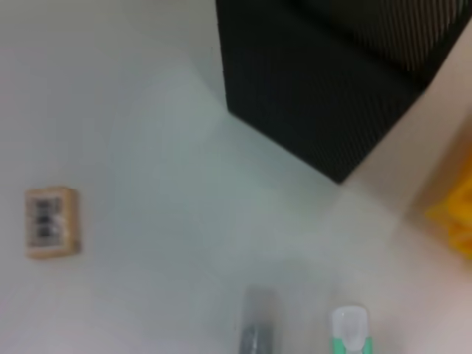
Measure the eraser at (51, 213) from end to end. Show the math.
True size ≈ 3.3 cm
Edge pixels: (51, 187), (53, 257)
Size in the image = √((53 - 51)² + (257 - 187)²) = 70 px
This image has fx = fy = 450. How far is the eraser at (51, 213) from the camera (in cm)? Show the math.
Distance from the camera = focal length · true size / size in the image = 450 · 3.3 / 70 = 21.2 cm
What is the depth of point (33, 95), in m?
0.237
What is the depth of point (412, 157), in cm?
22.9
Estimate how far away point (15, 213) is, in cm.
22.4
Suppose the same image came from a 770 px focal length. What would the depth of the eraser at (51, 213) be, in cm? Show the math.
Distance from the camera = focal length · true size / size in the image = 770 · 3.3 / 70 = 36.3 cm
